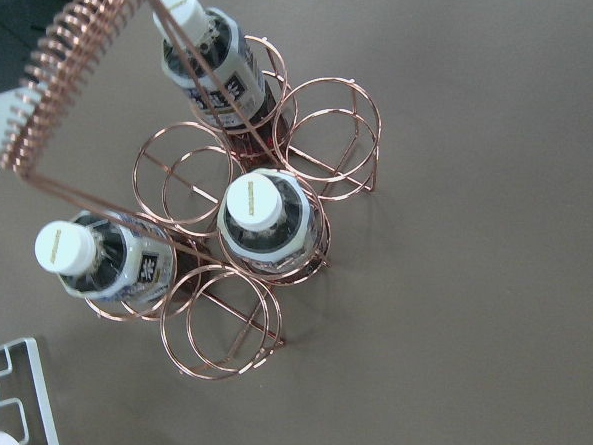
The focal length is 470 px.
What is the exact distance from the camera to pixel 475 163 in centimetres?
47.0

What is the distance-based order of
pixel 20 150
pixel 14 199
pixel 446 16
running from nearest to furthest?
pixel 20 150 → pixel 446 16 → pixel 14 199

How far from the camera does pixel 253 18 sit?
0.553 m

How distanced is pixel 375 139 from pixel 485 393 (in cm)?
26.9

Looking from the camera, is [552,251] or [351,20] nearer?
[552,251]

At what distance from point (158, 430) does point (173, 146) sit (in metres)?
0.316

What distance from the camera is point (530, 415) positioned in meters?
0.421

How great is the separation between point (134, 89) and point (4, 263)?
0.879 ft

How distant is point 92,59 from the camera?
0.239m

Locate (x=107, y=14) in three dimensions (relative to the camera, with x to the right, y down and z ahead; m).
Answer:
(-0.095, -0.105, 0.235)

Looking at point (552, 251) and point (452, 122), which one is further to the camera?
point (452, 122)

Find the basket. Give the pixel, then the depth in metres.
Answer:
(222, 318), 0.498 metres

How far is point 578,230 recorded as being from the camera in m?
0.439

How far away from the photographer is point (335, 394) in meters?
0.460

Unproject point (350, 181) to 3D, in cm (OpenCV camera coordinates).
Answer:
(5.7, -4.3, 49.4)

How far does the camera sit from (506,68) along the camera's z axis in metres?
0.480

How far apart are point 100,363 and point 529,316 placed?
1.484 ft

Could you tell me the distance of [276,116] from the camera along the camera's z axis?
44.6cm
